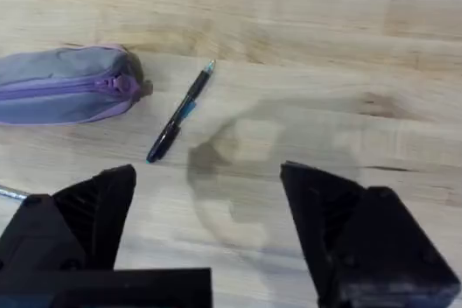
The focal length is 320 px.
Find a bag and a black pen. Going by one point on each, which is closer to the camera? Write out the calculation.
Bag: pixel (65, 86), depth ≈ 30.7 cm
Black pen: pixel (170, 132), depth ≈ 38.5 cm
Comparison: 30.7 < 38.5
Closer to the camera: bag
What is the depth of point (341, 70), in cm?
36.6
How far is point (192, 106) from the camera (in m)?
0.38
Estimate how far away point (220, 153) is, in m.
0.39
